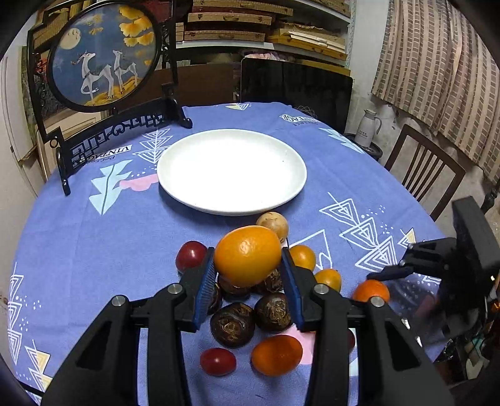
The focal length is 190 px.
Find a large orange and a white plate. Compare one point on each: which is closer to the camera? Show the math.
Large orange: pixel (248, 254), depth ≈ 9.5 cm
White plate: pixel (231, 170), depth ≈ 34.6 cm
Depths: 9.5 < 34.6
Answer: large orange
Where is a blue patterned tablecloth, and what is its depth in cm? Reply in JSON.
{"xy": [94, 250], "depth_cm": 20.5}
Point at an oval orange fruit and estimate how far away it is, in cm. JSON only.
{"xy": [277, 354], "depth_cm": 11.7}
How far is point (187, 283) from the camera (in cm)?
8.1
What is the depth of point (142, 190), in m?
0.299
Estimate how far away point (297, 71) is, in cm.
105.1
